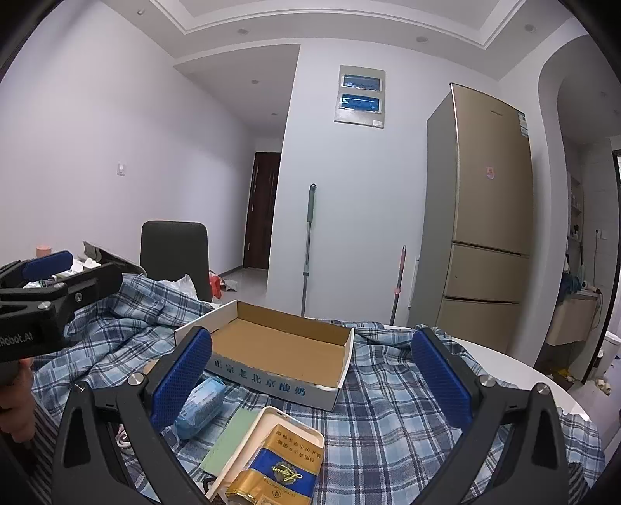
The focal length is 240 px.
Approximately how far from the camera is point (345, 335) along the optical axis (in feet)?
1.343

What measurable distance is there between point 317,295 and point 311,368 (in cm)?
116.0

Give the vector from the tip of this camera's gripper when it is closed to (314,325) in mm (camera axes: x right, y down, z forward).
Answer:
(9, 83, 293)

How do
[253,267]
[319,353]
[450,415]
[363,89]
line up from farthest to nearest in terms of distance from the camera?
1. [253,267]
2. [363,89]
3. [319,353]
4. [450,415]

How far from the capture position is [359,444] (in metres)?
0.188

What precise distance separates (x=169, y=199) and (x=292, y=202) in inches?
57.38

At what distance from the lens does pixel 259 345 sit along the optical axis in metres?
0.375

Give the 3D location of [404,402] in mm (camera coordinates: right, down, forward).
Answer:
(127, 191, 259)

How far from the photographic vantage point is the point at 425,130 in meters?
1.276

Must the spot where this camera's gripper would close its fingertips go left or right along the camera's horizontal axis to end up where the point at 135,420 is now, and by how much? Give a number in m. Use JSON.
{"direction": "left", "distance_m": 0.052}

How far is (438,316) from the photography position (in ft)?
3.143

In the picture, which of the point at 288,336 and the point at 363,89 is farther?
the point at 363,89

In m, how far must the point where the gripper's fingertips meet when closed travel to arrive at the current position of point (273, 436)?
0.114

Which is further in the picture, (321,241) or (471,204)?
(321,241)

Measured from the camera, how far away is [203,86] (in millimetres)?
1985

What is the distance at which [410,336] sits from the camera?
0.382 m

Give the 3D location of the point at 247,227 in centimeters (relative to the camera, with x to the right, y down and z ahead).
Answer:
(-112.5, -57.6, 421.8)

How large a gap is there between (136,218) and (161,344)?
1.872 metres

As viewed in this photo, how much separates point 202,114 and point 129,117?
45.99 inches

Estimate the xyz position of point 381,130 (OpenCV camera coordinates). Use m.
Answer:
(0.462, -0.825, 1.322)

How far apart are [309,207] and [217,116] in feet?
7.413

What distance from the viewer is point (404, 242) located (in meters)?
1.388

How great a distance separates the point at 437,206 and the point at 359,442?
1.229 metres

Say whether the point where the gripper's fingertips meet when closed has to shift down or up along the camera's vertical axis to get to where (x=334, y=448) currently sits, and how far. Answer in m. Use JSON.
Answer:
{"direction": "down", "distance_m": 0.153}

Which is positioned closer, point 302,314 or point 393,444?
point 393,444

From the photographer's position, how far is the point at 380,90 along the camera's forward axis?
127.3 cm

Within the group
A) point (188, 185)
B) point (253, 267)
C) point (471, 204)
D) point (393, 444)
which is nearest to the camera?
point (393, 444)
